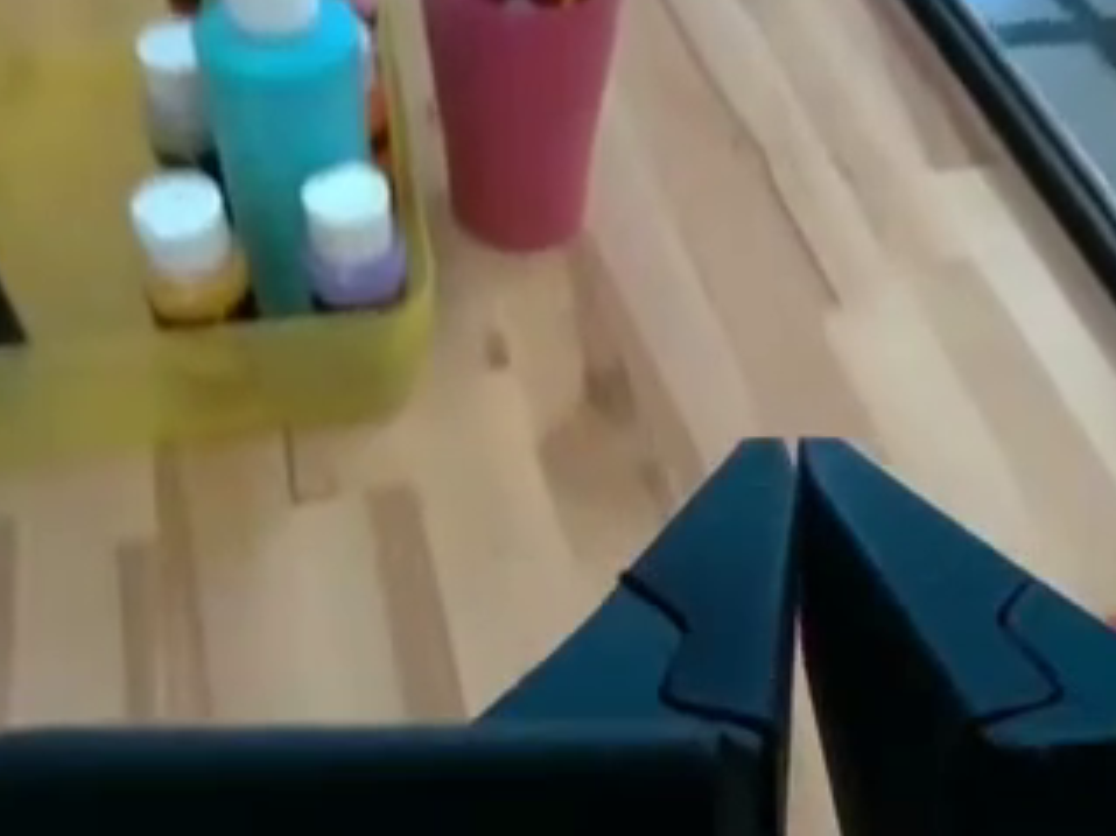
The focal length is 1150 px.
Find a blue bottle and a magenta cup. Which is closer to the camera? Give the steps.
Blue bottle: pixel (274, 29), depth ~ 34.1 cm
Magenta cup: pixel (516, 50), depth ~ 40.4 cm
Comparison: 34.1 < 40.4
Closer: blue bottle
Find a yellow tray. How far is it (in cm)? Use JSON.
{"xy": [19, 85], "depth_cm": 51.3}
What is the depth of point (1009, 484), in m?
0.45
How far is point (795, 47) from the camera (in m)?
0.61
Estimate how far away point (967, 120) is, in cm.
59.2
